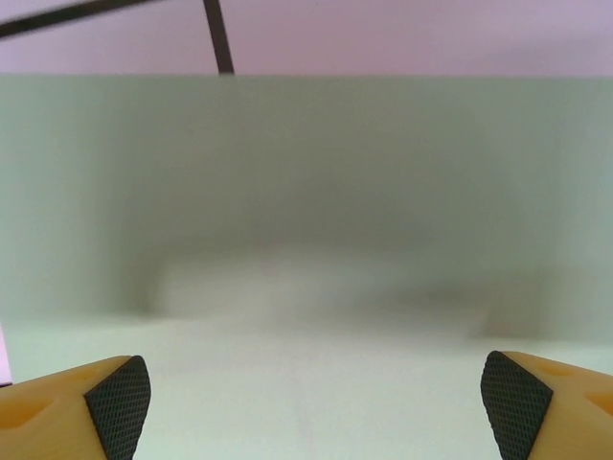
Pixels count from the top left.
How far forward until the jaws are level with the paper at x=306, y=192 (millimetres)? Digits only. 26
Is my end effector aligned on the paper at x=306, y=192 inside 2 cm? No.
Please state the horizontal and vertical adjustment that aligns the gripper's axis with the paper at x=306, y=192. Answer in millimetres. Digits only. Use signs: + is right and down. [-2, -38]
